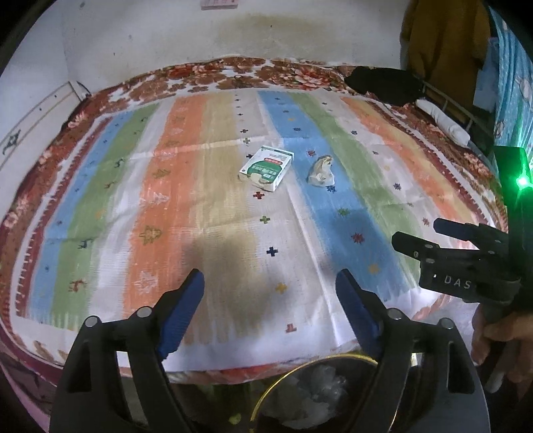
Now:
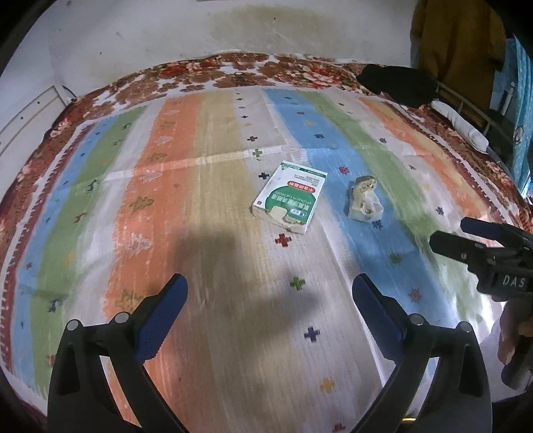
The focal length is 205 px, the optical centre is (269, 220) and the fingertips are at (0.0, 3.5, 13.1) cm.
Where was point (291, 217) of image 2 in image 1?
[264, 179]
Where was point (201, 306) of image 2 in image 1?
[200, 232]
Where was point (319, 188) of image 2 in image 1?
[285, 162]
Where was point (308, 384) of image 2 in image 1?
[267, 284]
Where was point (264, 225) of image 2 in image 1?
[247, 186]
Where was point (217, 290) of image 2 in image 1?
[211, 223]
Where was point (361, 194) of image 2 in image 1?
[319, 167]
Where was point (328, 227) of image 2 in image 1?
[291, 188]
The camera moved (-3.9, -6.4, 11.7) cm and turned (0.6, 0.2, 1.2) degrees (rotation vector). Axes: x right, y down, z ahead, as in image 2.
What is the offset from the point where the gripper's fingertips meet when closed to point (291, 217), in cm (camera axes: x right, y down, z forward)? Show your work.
Same point in image 1: (264, 179)
Lens distortion: small
Without the rotation = (264, 179) rotated by (-0.6, -0.2, -1.2) degrees = (262, 181)
Disparity in y = 181 - 217 = -36 px
Pixels from centre = 181 - 220 = -39 px
Depth = (focal length * move down - pixels from centre * move ahead) / disparity = (205 * (-6.4) - (-39) * 11.7) / (-36) = (-1312 - (-456.3)) / (-36) = -855.7 / (-36) = 23.8 cm
Right of the camera = (x - centre x) * depth / focal length = (291 - 269) * 23.8 / 205 = 2.6 cm
Down from the camera = (y - centre y) * depth / focal length = (217 - 220) * 23.8 / 205 = -0.3 cm
Offset = (right, down, depth) - fingertips = (2.6, -0.3, 23.8) - (0.0, 3.5, 13.1) = (2.6, -3.8, 10.7) cm
Between the fingers? no
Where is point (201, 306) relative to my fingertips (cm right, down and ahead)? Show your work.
Same point in image 1: (200, 232)
Lens distortion: too large to triangulate
Estimated depth ~ 19.0 cm
Right of the camera ~ -7.0 cm
Down from the camera ~ 9.0 cm
Offset = (right, down, depth) - fingertips = (-7.0, 9.0, 19.0) - (0.0, 3.5, 13.1) = (-7.0, 5.5, 5.9) cm
Between the fingers? no
